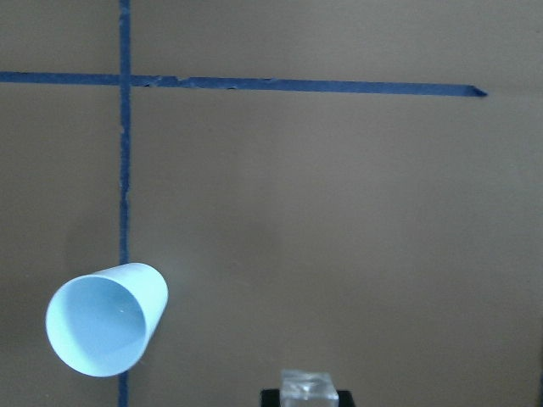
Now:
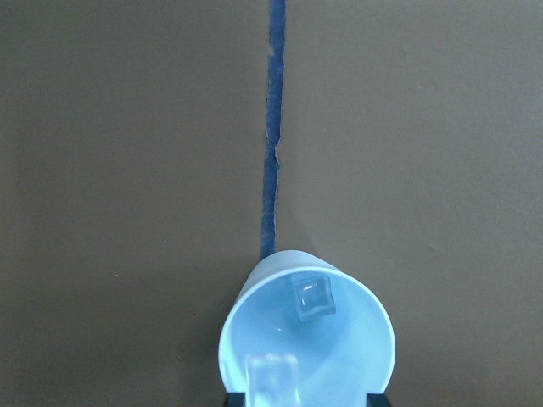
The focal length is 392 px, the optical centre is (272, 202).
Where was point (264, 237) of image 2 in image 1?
[121, 253]
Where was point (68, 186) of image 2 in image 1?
out of view
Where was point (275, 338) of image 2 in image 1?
[119, 321]
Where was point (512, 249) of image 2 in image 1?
[292, 267]
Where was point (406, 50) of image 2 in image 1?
[211, 129]
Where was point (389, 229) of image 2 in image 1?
[204, 250]
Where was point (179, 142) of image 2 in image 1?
[63, 189]
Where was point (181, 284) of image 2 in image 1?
hidden
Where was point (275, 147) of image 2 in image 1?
[125, 193]
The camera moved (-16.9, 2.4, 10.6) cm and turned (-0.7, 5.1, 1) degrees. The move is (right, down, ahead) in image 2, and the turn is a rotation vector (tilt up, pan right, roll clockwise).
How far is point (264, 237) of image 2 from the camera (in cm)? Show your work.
Same point in image 1: (121, 253)
Lens distortion: small
With the camera's turn undone = (121, 253) rotated by (0.7, -5.1, -1) degrees = (81, 253)
Parallax in x = 81 − 264 = -183 px
Pixels from centre = 81 − 272 = -191 px
Depth = (focal length × move right − pixels from centre × move ahead) / parallax = (392 × (-16.9) − (-191) × 10.6) / (-183) = (-6624.8 − (-2024.6)) / (-183) = -4600.2 / (-183) = 25.1 cm
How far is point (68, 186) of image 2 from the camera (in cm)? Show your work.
Same point in image 1: out of view, so can't triangulate
Depth by eye ≈ 23.9 cm
